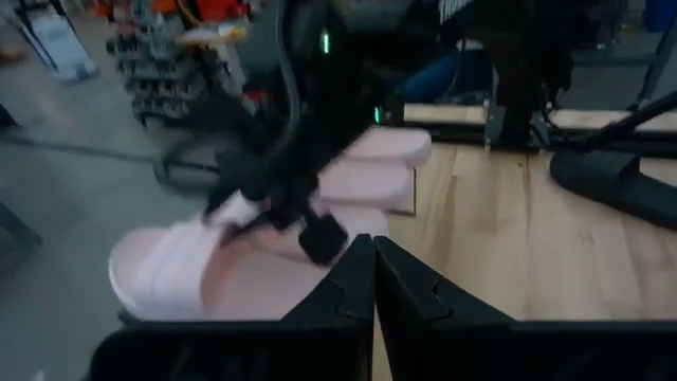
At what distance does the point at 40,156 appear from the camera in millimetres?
3028

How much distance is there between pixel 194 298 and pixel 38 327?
1.88 m

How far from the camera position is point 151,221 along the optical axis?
208.7 cm

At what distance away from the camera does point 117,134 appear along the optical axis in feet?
10.34

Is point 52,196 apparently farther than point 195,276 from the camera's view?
Yes

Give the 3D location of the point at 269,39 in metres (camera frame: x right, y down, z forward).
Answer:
(-0.047, -0.100, 0.223)

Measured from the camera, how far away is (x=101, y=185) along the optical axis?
2.50 m

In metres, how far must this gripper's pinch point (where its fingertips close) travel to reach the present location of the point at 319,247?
0.19

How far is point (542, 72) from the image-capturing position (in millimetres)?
631

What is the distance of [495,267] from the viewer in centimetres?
51.7

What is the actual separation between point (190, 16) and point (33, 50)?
395.1 cm

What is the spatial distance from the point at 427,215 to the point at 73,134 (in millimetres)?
3884

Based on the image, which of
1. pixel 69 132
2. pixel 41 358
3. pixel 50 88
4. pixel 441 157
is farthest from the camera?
pixel 50 88

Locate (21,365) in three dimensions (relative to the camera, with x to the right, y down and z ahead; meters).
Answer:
(-1.351, 0.728, 1.440)

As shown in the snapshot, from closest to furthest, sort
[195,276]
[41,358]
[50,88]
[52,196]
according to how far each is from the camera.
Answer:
[195,276] < [41,358] < [52,196] < [50,88]

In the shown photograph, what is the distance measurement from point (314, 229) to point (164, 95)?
3063 mm

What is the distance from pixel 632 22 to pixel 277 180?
4.21 m

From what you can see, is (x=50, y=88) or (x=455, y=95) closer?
(x=455, y=95)

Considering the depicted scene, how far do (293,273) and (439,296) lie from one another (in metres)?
0.28

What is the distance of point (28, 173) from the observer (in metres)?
2.81

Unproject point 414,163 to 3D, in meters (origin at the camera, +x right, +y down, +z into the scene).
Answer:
(0.101, -0.041, 0.472)

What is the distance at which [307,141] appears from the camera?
0.27m

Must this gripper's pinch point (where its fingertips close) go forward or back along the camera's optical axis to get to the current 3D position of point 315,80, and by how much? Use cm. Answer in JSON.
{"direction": "forward", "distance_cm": 12.7}

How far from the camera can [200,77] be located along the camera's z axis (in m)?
2.88

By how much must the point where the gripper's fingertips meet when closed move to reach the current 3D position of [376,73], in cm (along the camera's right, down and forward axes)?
(1.8, -11.3, 15.9)

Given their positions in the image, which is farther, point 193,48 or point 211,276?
point 193,48

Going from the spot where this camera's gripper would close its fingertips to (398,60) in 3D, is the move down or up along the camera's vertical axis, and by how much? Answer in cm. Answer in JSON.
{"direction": "up", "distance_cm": 12.3}
